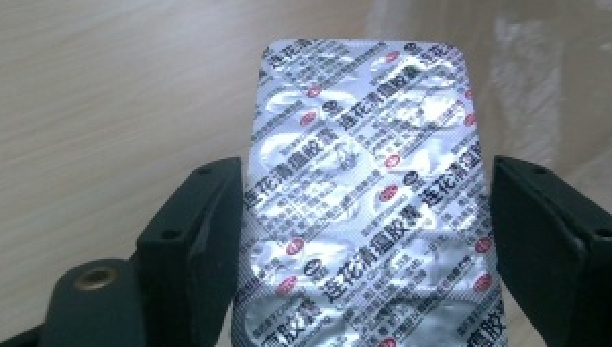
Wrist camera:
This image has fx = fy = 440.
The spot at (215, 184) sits 8.5cm from the camera.
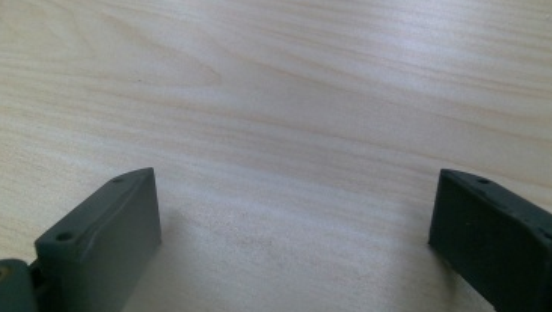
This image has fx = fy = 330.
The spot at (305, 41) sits 15.0cm from the camera.
